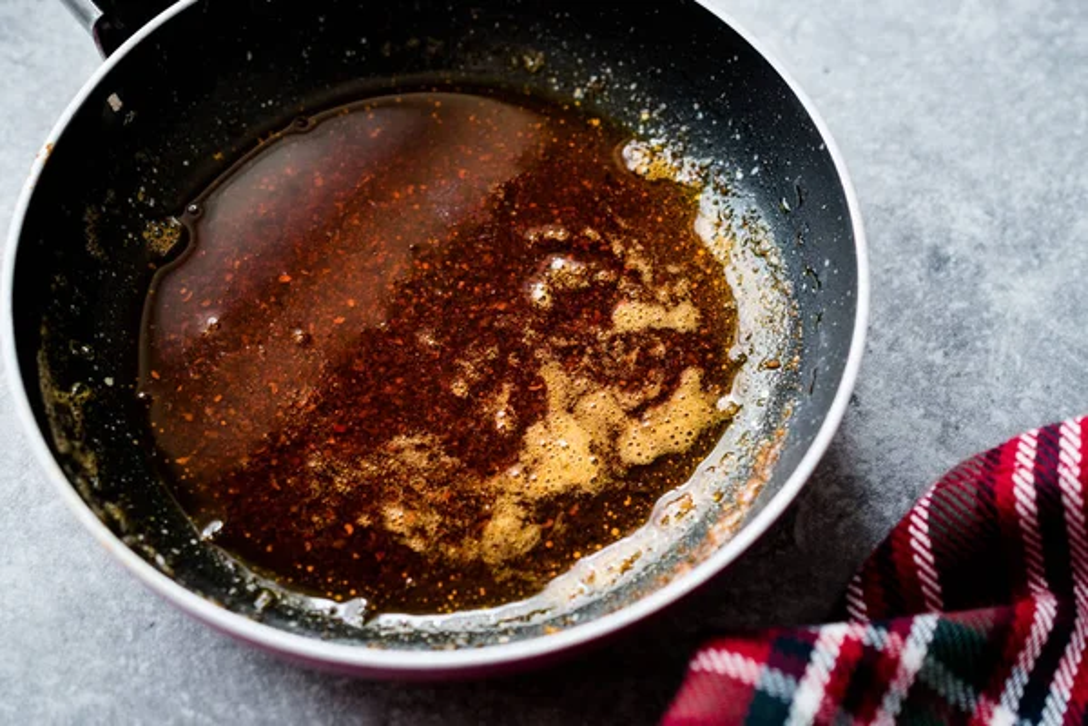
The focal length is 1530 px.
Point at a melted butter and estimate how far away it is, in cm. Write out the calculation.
Pixel: (436, 349)
Edge pixels: (153, 409), (724, 289)
Size in pixels = √((724 - 153)² + (409 - 289)²) = 583 px
Physical size ≈ 16.5 cm
Distance from the camera = focal length · physical size / size in pixels = 1530 · 16.5 / 583 = 43.3 cm
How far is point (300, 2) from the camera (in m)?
0.46
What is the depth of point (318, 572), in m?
0.40
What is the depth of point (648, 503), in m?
0.41
